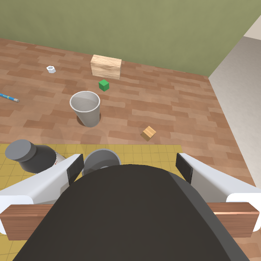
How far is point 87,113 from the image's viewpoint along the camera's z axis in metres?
0.28

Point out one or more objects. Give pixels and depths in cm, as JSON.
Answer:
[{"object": "cube", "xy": [104, 85], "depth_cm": 41.4}, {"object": "block", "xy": [148, 133], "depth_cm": 33.6}, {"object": "cup", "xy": [100, 160], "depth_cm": 25.5}, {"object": "pencil", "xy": [9, 97], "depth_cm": 35.5}, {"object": "nut", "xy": [51, 69], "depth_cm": 43.7}, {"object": "bottle", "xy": [32, 155], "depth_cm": 16.5}]

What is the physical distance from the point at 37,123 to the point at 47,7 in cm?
45.0

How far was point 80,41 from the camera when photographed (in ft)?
1.65

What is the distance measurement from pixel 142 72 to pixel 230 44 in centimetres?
38.4

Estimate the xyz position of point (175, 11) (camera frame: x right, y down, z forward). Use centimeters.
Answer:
(16.3, -43.1, 40.0)

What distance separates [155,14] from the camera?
1.342 ft

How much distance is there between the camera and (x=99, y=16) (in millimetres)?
425

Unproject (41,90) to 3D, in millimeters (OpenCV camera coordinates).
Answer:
(-320, -141, 396)

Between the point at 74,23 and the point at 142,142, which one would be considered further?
the point at 74,23

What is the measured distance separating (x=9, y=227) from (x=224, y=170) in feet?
1.51

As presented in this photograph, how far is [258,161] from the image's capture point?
1.27 m

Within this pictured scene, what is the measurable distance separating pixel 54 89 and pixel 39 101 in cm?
7.0

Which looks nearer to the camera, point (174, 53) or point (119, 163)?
point (119, 163)

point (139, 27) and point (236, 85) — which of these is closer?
point (139, 27)

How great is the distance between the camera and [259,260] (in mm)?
249

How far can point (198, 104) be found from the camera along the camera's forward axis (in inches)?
18.79

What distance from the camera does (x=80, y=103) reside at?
1.050 feet
